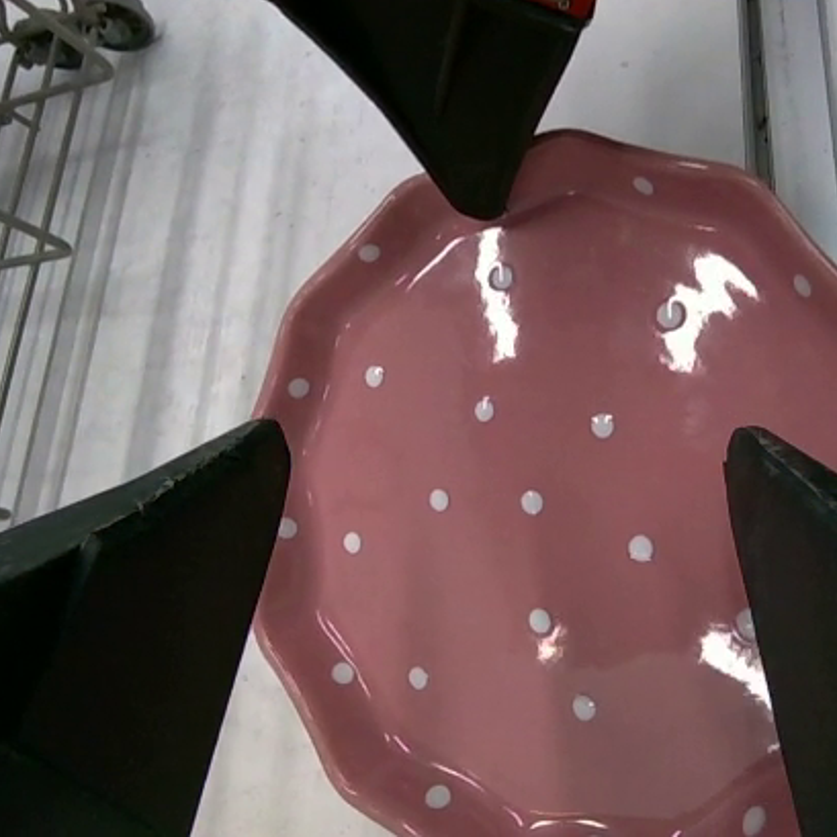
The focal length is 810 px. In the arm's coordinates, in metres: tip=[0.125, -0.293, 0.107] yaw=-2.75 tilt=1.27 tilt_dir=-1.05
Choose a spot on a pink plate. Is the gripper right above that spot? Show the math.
Pink plate: pixel (502, 623)
Where the gripper would land: (613, 503)
Gap right in the picture ≈ -0.036 m
Gap up in the picture ≈ -0.029 m
Picture right, in the arm's axes = (cos(yaw), sin(yaw)) = (cos(-2.75), sin(-2.75)) = (-0.924, -0.382)
Picture up, in the arm's axes = (-sin(yaw), cos(yaw)) = (0.382, -0.924)
Move = gap right × picture right + gap up × picture up = -0.036 × (-0.924, -0.382) + (-0.029) × (0.382, -0.924) = (0.022, 0.041) m
Goal = tip + move = (0.125, -0.293) + (0.022, 0.041) = (0.147, -0.252) m
Distance to move = √(0.022² + 0.041²) = 0.047 m
Lined up (within 0.02 m)? 0.047 ≥ 0.02, so no
